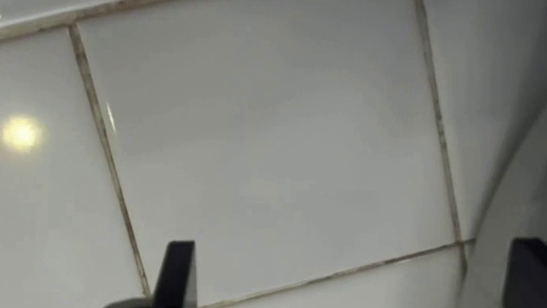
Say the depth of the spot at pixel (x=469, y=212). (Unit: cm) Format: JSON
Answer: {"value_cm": 21}
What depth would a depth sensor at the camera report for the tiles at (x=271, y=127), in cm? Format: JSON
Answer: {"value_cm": 20}
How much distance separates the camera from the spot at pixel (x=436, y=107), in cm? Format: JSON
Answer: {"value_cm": 20}
